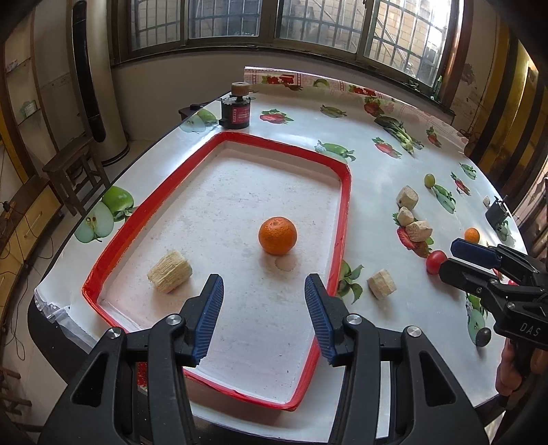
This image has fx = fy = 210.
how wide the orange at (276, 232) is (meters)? 0.036 m
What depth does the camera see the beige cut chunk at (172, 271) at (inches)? 6.3 in
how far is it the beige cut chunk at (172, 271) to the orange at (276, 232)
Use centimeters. 9.8 cm
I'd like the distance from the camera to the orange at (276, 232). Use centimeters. 19.1 cm
